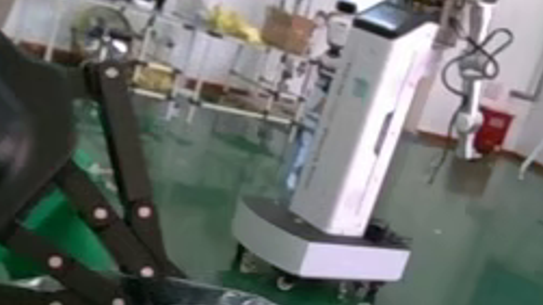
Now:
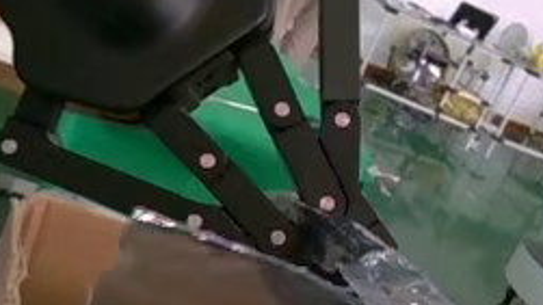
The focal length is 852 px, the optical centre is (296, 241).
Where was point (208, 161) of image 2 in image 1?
[56, 262]
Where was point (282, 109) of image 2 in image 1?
[100, 213]
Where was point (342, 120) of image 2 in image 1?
[144, 212]
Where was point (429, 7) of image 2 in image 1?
out of view
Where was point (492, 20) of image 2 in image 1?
out of view
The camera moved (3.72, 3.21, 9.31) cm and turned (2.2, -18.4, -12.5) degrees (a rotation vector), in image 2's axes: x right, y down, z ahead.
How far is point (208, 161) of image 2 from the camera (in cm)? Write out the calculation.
Match in image 1: (56, 262)
Lens distortion: small
Without the rotation = (56, 262) rotated by (-2.2, 18.4, 12.5) degrees = (331, 272)
Parallax in x = 331 − 208 = 123 px
Pixels from centre = 331 − 296 = 35 px
Depth = (focal length × move right − pixels from centre × move ahead) ÷ parallax = (852 × 3.72 − 35 × 9.31) ÷ 123 = (3169.44 − 325.85) ÷ 123 = 2843.59 ÷ 123 = 23.1 cm
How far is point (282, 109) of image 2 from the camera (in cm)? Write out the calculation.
Match in image 1: (100, 213)
Lens distortion: small
Without the rotation = (100, 213) rotated by (-2.2, 18.4, 12.5) degrees = (382, 235)
Parallax in y = 235 − 109 = 126 px
Pixels from centre = 235 − 241 = -6 px
Depth = (focal length × move down − pixels from centre × move ahead) ÷ parallax = (852 × 3.21 − (-6) × 9.31) ÷ 126 = (2734.92 − (-55.86)) ÷ 126 = 2790.78 ÷ 126 = 22.1 cm
